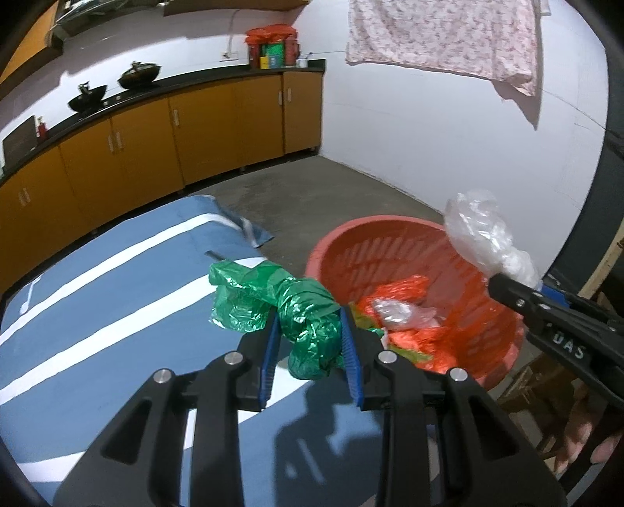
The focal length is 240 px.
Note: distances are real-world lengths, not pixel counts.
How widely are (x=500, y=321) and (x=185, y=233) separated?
45.1 centimetres

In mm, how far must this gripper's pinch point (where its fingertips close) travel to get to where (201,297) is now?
143

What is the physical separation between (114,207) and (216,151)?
2.587 feet

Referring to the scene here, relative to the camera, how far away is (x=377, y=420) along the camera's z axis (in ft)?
0.447

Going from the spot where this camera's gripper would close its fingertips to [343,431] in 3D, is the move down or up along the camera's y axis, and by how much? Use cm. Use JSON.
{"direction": "down", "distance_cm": 8.7}

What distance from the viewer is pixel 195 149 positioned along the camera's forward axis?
1.307 metres

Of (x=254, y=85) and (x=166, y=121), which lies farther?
(x=254, y=85)

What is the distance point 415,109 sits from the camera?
1.116 metres

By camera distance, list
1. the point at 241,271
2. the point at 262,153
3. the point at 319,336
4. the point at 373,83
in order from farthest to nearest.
the point at 262,153 → the point at 373,83 → the point at 241,271 → the point at 319,336

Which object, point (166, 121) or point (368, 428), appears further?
point (166, 121)

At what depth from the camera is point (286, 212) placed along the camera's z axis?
1.281m

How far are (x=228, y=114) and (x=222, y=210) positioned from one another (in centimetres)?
129.9

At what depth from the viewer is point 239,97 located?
127.8 cm

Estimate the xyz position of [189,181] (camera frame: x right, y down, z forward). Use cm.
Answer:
(-81.2, -48.8, 140.9)

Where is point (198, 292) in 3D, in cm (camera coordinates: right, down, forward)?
(-11.6, 4.0, 22.7)

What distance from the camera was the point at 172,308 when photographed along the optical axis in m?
0.210

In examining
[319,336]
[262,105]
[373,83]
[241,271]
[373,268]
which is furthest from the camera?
[262,105]

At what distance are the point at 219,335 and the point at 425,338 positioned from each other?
0.281m

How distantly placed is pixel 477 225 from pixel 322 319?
0.120m

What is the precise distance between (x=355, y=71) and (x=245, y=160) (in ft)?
3.353

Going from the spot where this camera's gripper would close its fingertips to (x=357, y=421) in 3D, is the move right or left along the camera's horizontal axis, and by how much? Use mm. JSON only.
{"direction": "right", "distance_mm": 33}

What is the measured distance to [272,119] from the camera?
4.994 ft

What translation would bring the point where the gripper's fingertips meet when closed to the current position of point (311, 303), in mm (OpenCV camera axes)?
(0, -13, -26)

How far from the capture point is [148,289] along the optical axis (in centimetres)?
22.6

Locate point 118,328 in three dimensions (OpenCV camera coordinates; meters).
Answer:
(-0.201, 0.078, 0.182)

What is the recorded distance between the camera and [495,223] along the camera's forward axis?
13.2 cm

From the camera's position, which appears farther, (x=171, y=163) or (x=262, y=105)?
(x=262, y=105)
